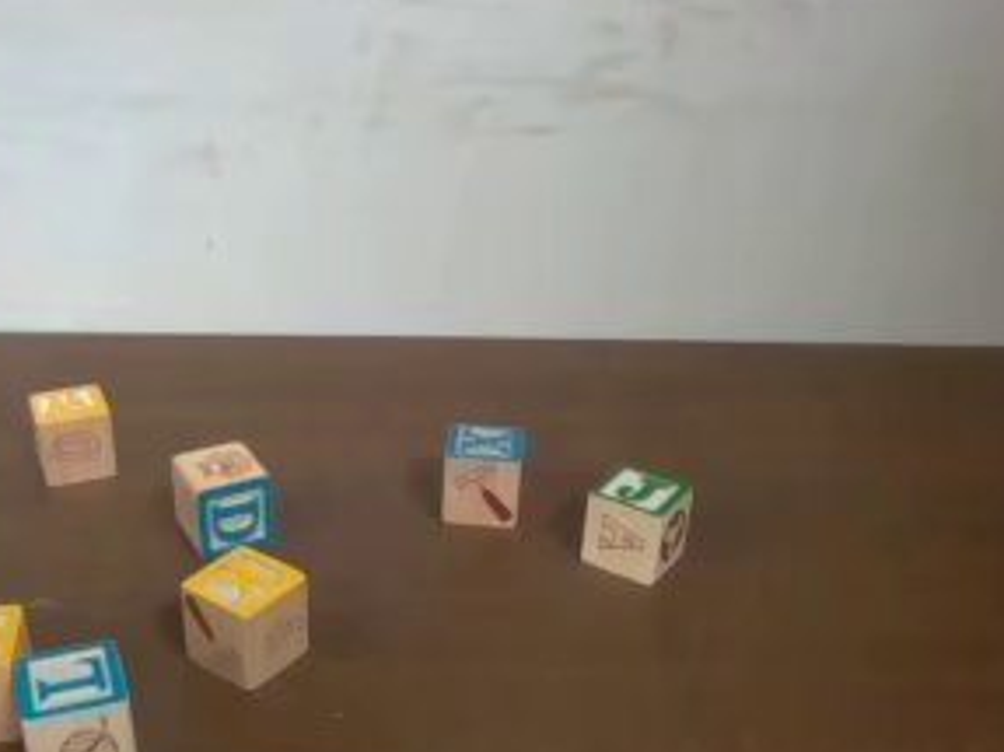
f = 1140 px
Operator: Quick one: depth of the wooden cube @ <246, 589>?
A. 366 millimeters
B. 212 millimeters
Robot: A.
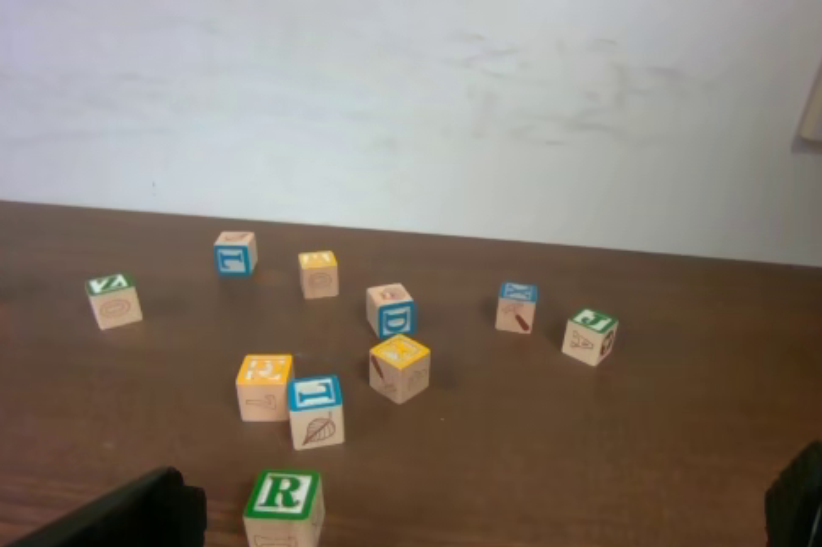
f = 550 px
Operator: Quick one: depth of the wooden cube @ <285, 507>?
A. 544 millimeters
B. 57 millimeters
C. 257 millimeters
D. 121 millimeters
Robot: C.
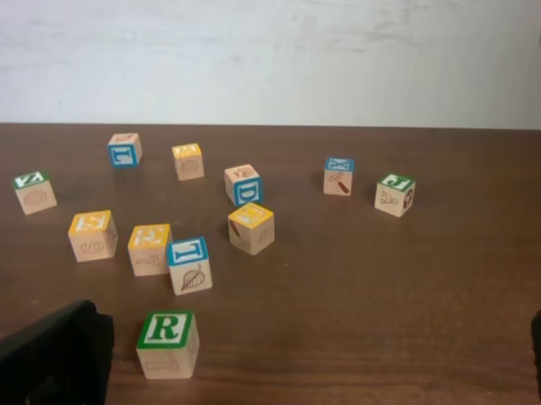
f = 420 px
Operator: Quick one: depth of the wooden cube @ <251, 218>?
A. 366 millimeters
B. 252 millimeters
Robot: A.
